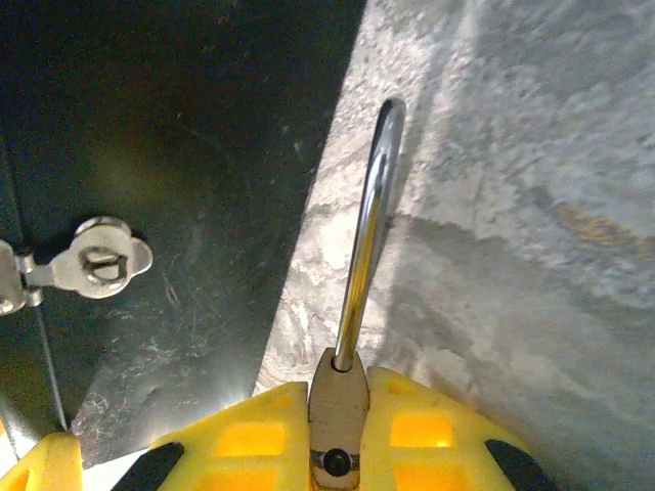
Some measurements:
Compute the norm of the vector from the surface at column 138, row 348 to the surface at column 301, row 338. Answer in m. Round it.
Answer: 0.05m
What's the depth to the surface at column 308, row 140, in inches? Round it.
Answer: 4in
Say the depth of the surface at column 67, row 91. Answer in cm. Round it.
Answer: 7cm
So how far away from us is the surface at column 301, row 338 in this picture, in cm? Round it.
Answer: 14cm
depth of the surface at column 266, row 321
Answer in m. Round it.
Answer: 0.15m
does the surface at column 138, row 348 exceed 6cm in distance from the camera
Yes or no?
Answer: yes
